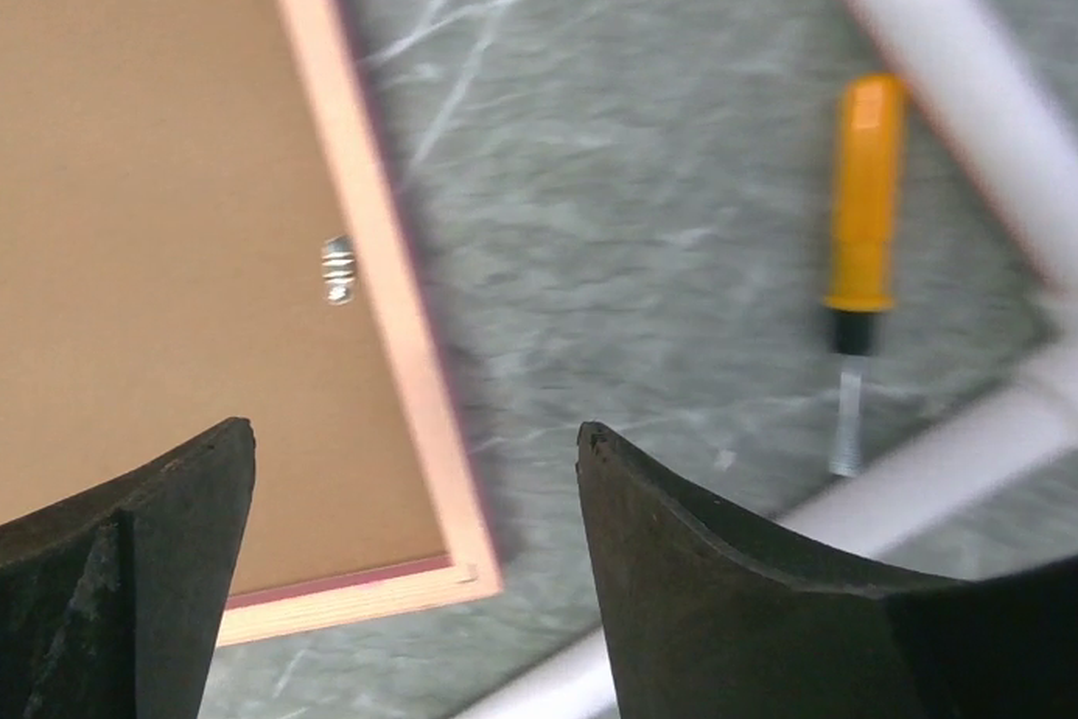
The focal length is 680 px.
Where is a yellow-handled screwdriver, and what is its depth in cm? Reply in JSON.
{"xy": [861, 299], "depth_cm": 21.7}
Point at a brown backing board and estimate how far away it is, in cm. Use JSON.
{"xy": [63, 201], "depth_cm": 25.3}
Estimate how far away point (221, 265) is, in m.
0.252
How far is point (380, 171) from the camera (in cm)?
23.1
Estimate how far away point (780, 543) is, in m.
0.081
